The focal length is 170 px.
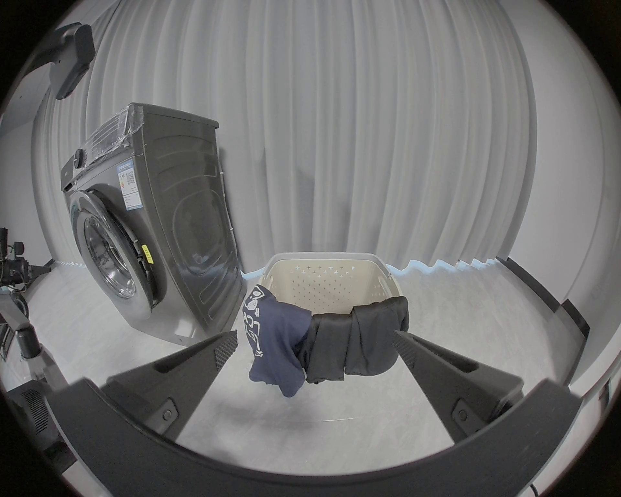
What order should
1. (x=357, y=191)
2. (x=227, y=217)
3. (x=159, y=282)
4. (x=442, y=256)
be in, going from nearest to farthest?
(x=159, y=282)
(x=227, y=217)
(x=357, y=191)
(x=442, y=256)

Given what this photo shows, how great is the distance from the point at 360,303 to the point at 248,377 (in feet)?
1.725

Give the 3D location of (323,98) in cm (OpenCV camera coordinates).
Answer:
(5.3, -65.2, 57.9)

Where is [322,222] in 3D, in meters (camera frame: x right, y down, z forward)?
(0.062, -0.137, 0.873)

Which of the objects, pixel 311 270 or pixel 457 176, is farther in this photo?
pixel 457 176

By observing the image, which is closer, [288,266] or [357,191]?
[288,266]

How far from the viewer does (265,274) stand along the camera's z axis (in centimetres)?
49.2

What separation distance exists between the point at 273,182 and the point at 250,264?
1.697ft

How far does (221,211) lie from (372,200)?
2.449 feet

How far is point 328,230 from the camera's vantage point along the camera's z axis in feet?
3.011

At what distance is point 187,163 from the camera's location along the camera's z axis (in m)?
0.394

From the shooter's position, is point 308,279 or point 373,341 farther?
point 308,279

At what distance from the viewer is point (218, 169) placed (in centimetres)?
58.1

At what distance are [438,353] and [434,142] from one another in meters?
0.995

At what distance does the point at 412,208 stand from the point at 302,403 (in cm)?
104.1

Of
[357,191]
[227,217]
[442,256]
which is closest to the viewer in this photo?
[227,217]

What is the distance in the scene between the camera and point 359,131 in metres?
0.643

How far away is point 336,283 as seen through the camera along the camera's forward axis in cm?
63.8

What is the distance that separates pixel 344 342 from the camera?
14.89 inches

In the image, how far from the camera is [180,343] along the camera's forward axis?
54.3 cm

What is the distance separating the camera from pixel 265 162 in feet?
2.341

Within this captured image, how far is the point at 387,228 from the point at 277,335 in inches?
31.91

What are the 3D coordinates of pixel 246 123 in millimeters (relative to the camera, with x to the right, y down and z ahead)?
(-315, -612, 677)
